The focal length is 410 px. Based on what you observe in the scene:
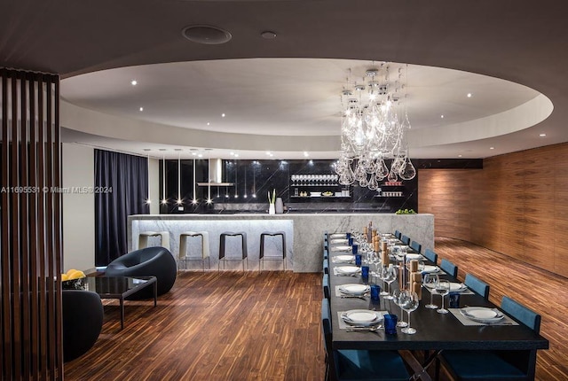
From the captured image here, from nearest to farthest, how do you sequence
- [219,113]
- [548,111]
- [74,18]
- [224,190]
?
1. [74,18]
2. [548,111]
3. [219,113]
4. [224,190]

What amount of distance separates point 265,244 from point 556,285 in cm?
524

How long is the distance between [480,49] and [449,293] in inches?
69.0

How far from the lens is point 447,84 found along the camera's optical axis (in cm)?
486

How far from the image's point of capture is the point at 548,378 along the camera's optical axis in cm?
343

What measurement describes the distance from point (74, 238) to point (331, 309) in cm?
632

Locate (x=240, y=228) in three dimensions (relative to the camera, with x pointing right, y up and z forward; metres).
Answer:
(-0.91, -0.78, 8.54)

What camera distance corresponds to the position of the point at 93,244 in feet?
27.1

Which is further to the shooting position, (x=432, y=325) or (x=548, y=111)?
(x=548, y=111)

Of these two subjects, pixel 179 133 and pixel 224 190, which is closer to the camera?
pixel 179 133

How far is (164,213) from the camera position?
1111 centimetres

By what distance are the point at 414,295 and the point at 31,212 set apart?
8.94ft

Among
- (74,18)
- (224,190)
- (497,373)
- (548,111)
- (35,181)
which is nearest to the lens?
(74,18)

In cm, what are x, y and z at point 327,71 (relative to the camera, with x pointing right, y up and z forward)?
(45, 126, 434)

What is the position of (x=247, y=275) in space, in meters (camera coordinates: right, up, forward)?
(-0.68, -1.57, 7.63)

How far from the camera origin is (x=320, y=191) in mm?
11344

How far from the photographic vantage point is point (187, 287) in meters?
6.73

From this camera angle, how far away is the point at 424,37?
2400 mm

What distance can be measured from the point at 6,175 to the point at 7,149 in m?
0.26

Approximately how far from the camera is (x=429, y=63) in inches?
113

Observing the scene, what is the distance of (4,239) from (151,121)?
4819mm

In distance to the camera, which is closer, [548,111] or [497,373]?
[497,373]

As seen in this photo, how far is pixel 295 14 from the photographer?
6.88 feet
